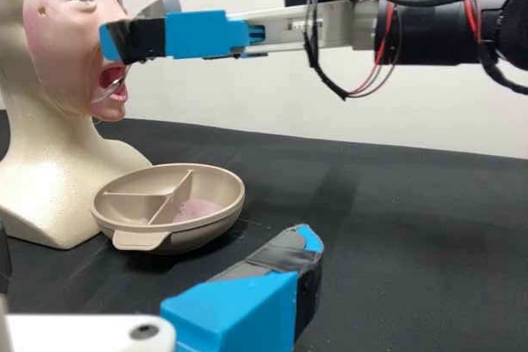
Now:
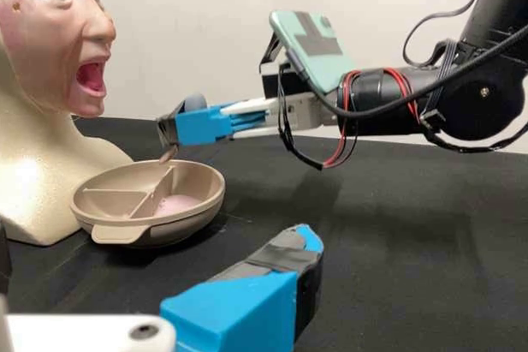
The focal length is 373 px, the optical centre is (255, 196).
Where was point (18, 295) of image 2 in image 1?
[37, 300]
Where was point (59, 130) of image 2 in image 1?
[81, 133]
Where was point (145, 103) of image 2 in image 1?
[162, 104]
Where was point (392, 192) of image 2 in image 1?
[415, 200]
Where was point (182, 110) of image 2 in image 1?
moved
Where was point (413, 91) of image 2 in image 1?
moved
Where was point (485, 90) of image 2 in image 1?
moved
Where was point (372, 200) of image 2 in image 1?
[395, 208]
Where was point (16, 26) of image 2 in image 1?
[41, 31]
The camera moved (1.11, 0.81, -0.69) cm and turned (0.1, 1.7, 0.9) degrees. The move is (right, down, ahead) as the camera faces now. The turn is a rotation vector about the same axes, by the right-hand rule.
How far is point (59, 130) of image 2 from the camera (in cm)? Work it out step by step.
In image 1: (81, 133)
Lens distortion: small
Corrected for the turn = (81, 133) rotated by (-0.1, -1.7, -0.9) degrees = (66, 136)
Parallax in x = 66 - 59 = 7 px, too small to triangulate
Depth ≈ 47.3 cm
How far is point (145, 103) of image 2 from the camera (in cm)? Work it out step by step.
In image 1: (162, 104)
Lens distortion: small
Corrected for the turn = (162, 104) rotated by (-0.1, -1.7, -0.9) degrees = (149, 106)
Parallax in x = 149 - 145 = 4 px, too small to triangulate
Depth ≈ 87.3 cm
